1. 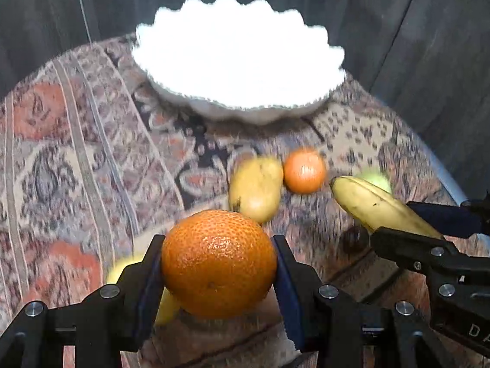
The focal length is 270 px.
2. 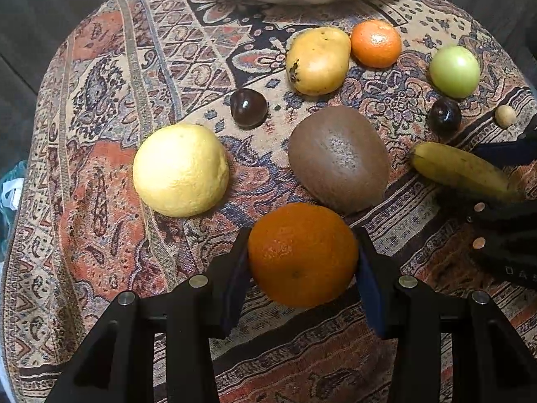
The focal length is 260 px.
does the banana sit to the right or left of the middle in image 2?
Right

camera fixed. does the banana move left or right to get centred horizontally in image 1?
Left

